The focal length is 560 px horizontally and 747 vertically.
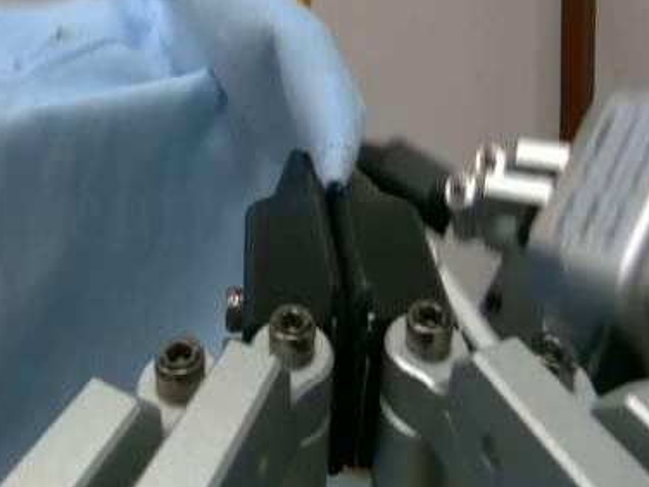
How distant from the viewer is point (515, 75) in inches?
36.73

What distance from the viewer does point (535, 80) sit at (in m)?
0.95

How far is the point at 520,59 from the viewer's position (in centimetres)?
93.5

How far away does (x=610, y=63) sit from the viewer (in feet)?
3.37

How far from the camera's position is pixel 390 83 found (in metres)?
0.85

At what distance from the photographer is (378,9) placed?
2.729 ft

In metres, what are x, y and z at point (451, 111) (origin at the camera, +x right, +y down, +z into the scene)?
(0.196, -0.156, 0.890)

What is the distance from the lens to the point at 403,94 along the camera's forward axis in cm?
85.7

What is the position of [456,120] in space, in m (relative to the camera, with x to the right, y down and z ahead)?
(0.205, -0.147, 0.897)

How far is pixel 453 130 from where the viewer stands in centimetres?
89.6

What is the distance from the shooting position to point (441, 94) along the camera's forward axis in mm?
881
